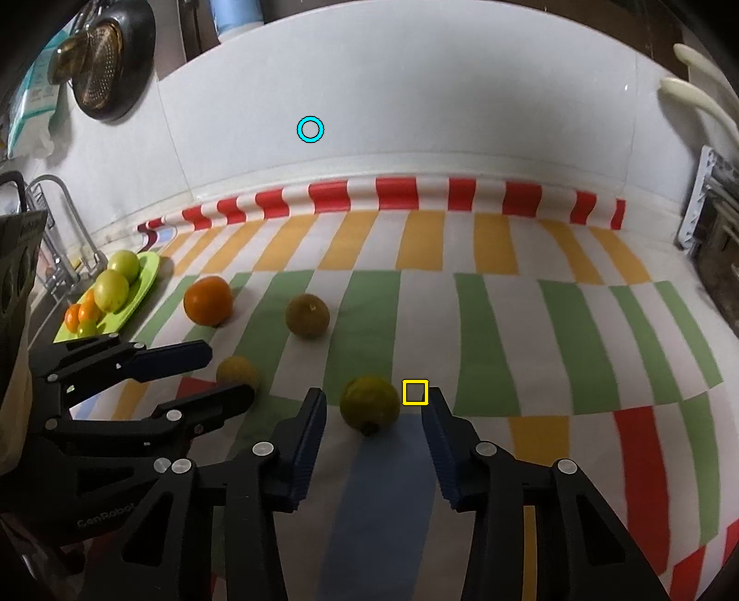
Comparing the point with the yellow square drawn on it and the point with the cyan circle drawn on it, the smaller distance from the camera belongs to the point with the yellow square drawn on it.
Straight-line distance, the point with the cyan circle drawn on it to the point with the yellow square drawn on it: 11.3 in.
